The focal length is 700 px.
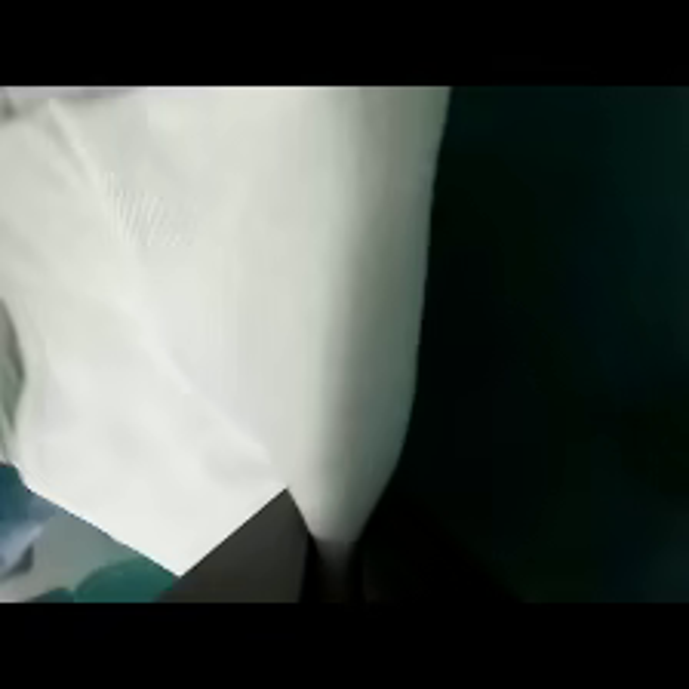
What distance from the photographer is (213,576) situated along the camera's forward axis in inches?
4.39

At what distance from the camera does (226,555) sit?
0.118m

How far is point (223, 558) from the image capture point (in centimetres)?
11.7
